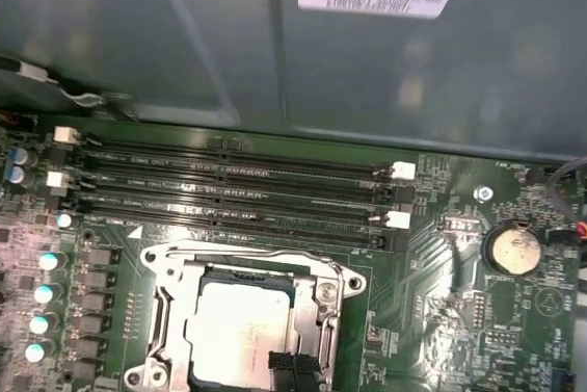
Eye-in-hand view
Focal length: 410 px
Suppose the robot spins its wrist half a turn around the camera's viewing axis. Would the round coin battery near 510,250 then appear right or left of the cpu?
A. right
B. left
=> B. left
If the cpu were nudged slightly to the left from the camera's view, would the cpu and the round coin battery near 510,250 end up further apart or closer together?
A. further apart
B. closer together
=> A. further apart
